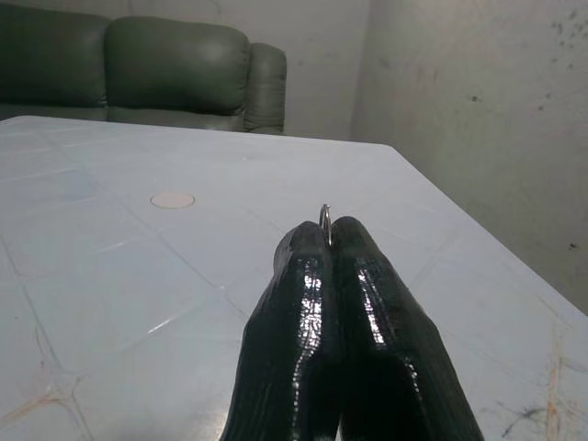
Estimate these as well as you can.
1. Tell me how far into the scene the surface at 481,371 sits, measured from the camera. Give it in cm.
Maybe 23.9 centimeters.
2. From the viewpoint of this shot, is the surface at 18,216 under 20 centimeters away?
Nope.
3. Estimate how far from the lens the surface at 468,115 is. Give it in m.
Approximately 0.898 meters.
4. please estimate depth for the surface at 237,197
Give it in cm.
The depth is 46.8 centimeters.
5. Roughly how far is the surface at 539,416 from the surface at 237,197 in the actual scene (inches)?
Roughly 14.1 inches in a straight line.
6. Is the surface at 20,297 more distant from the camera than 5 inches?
Yep.
